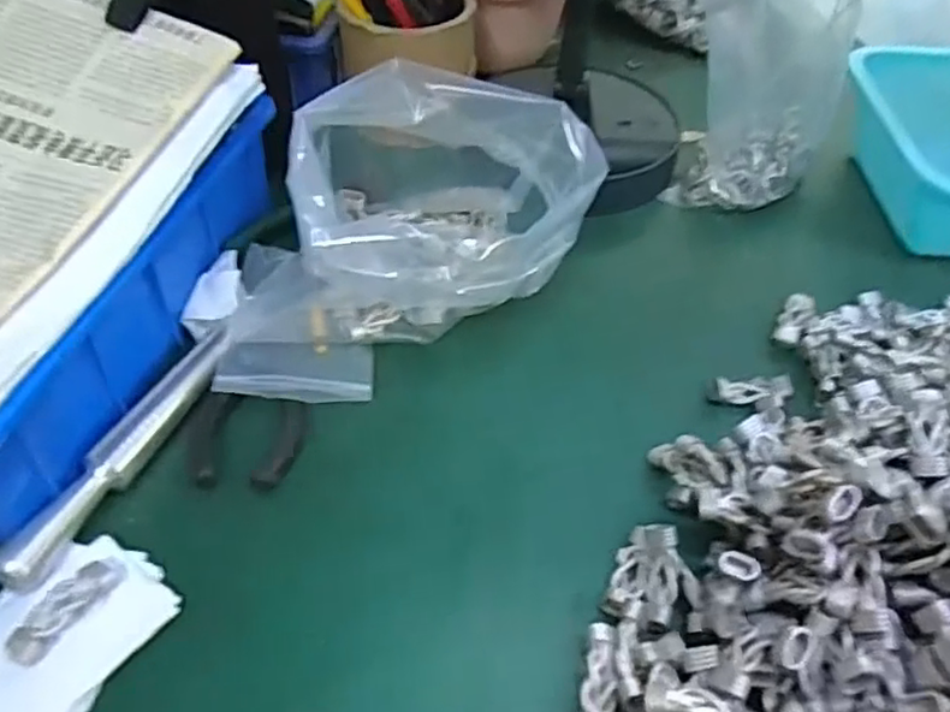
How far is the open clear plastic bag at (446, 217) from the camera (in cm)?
43.6
